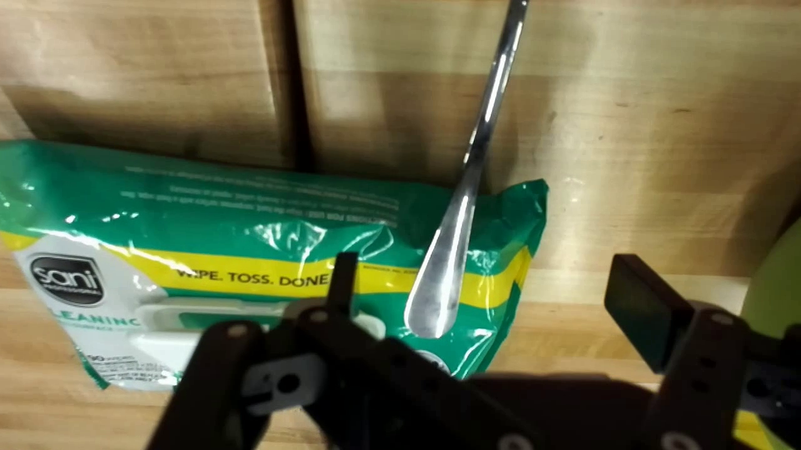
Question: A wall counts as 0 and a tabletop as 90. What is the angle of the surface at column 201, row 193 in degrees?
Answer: 32

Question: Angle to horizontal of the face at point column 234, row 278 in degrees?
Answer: 3

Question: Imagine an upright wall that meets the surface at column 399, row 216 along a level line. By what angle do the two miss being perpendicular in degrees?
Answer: 85

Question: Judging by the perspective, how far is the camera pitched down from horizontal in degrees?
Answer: 50

